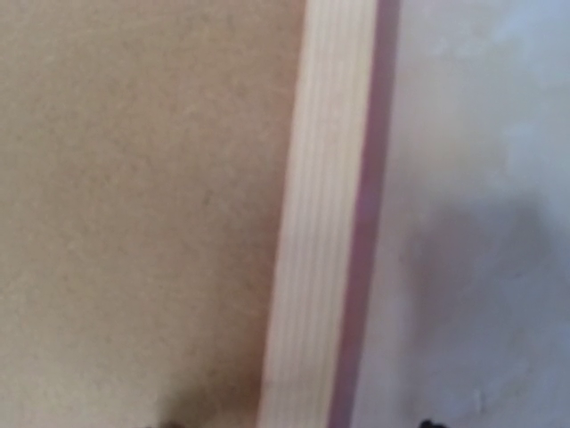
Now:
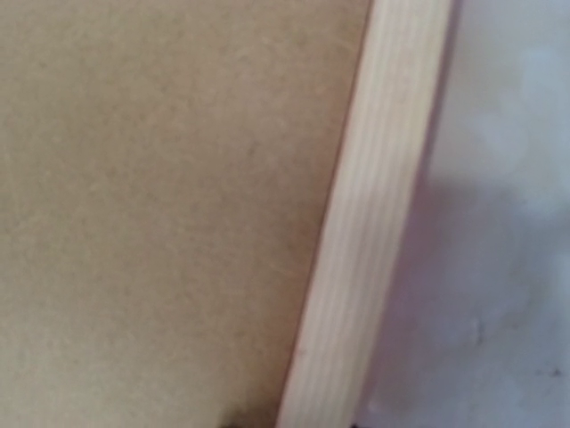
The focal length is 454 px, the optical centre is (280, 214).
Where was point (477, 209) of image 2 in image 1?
[471, 288]
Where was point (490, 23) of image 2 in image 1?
[472, 106]
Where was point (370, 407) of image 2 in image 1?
out of view
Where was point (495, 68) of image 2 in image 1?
[480, 150]
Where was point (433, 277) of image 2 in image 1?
[433, 355]
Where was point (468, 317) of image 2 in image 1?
[470, 390]
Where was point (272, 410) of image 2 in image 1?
out of view
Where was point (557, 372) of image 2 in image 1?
out of view
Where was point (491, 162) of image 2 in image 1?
[482, 242]
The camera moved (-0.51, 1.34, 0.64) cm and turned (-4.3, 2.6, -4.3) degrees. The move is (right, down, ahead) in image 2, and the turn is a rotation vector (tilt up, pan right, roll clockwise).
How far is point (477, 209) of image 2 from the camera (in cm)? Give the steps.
In image 1: (471, 288)
Lens distortion: too large to triangulate
Estimated depth ≈ 9.3 cm
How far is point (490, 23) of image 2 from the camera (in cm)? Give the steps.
In image 1: (472, 106)
Lens distortion: too large to triangulate
Estimated depth ≈ 9.0 cm
